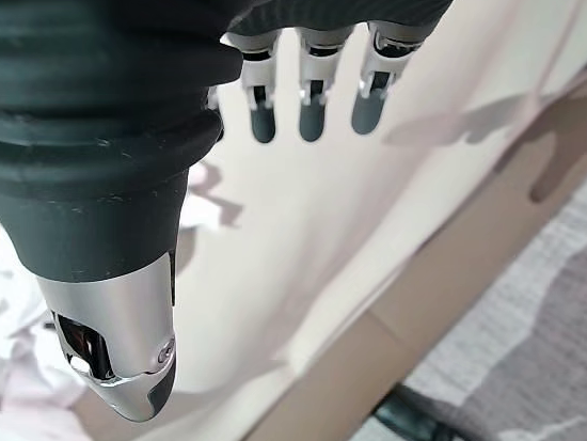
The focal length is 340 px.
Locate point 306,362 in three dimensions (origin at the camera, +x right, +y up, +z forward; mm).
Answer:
(14, -156, 372)

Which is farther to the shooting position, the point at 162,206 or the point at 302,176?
the point at 302,176

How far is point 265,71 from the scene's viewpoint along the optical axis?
0.137 meters

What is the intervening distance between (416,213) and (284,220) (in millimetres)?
160

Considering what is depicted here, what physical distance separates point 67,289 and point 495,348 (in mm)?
686

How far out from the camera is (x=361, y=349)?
15.42 inches

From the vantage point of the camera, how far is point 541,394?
555mm

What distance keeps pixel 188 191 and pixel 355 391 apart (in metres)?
0.307

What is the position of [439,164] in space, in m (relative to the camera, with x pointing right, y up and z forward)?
(0.135, 0.052, 0.332)

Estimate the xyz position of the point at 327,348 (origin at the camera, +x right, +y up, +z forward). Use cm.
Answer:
(3.7, -14.3, 38.0)

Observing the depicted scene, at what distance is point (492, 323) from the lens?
2.008 ft

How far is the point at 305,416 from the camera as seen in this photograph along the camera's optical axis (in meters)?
0.380

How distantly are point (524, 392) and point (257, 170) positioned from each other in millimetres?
580

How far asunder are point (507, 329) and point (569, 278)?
13.9 cm

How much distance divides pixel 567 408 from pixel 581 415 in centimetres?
2.2

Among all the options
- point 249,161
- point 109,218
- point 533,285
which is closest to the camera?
point 109,218

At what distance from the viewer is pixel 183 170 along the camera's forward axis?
0.195 ft

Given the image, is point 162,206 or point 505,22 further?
point 505,22

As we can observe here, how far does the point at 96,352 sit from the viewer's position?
0.066 metres

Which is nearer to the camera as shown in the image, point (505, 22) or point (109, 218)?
point (109, 218)

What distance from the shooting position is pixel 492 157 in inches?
14.59

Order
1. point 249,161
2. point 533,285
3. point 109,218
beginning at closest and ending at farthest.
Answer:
point 109,218 → point 249,161 → point 533,285

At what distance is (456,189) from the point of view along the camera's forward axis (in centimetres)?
36.5
